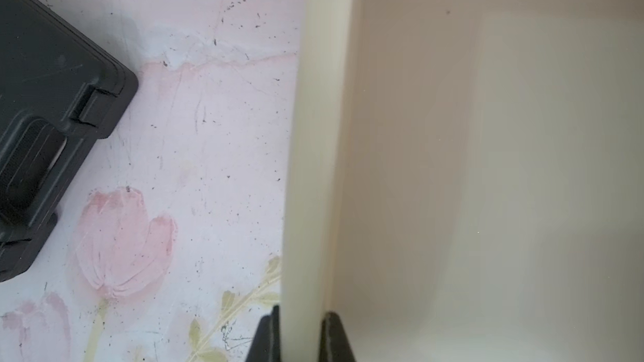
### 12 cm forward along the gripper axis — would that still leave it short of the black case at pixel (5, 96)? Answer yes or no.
yes

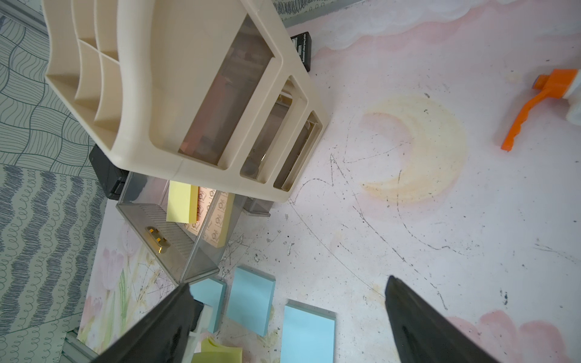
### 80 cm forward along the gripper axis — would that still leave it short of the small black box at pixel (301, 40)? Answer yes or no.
no

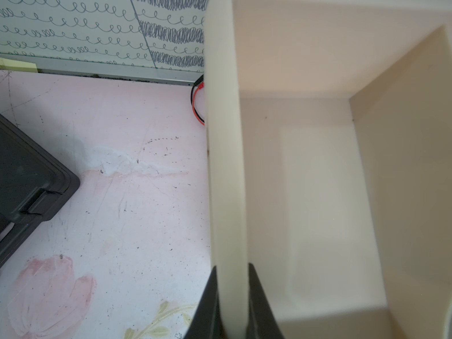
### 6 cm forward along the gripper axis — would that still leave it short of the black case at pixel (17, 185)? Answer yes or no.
yes

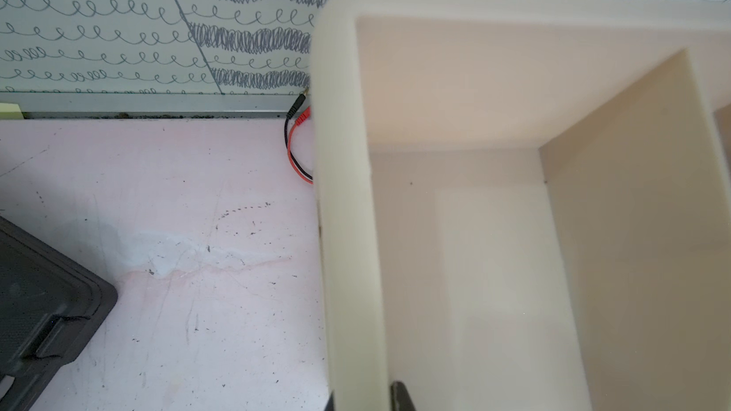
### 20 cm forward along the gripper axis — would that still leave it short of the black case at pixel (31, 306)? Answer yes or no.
no

